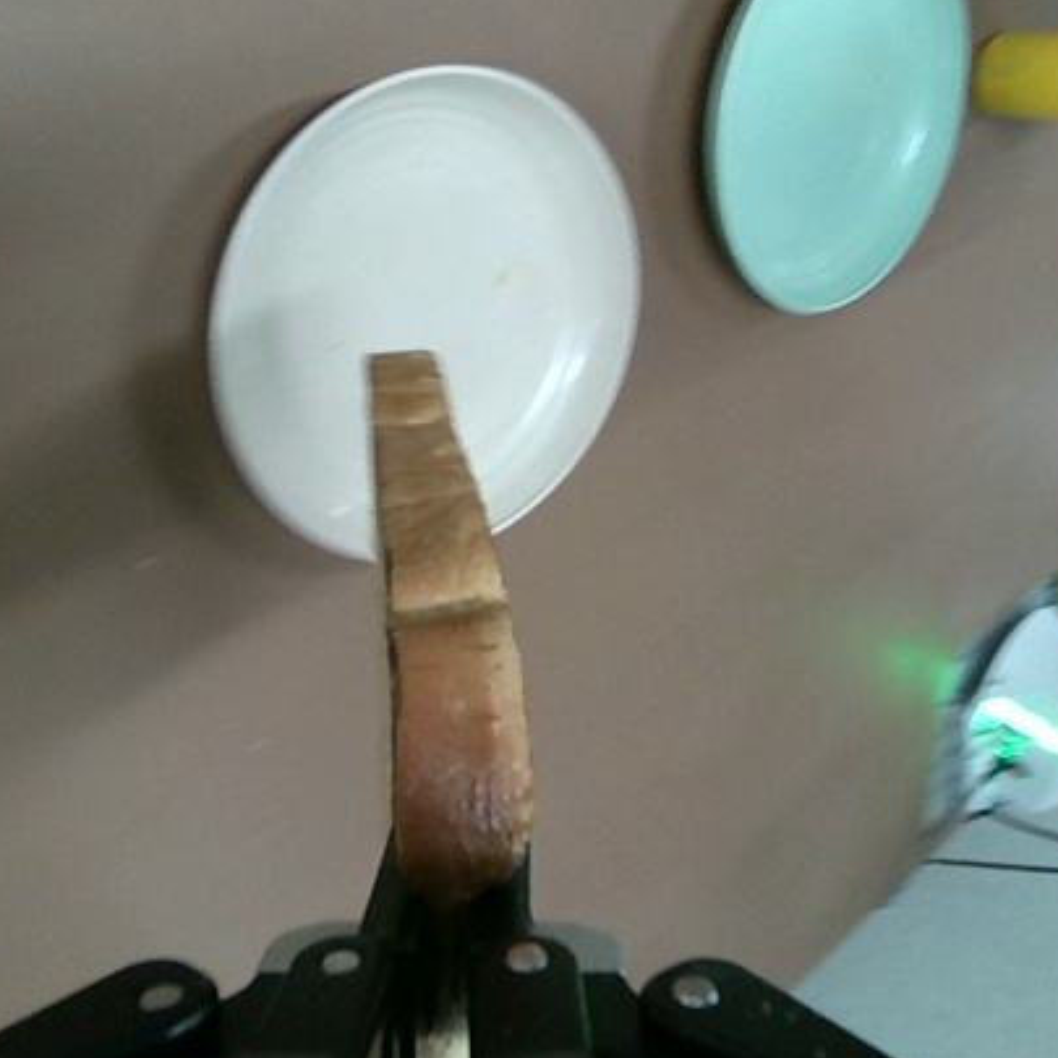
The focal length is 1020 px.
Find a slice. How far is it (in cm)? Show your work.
Position in the image: (450, 654)
Opposite edges: (386, 633), (514, 626)
Span in the image = √((514 − 386)² + (633 − 626)²) = 128 px
Physical span ≈ 1.7 cm
Distance = focal length × physical span ÷ span in the image = 1020 × 1.7 ÷ 128 = 13.5 cm
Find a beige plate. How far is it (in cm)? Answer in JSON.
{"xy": [463, 249], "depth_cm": 42.8}
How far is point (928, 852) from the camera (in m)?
1.04
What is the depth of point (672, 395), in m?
0.55
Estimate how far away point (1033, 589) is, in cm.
97.0
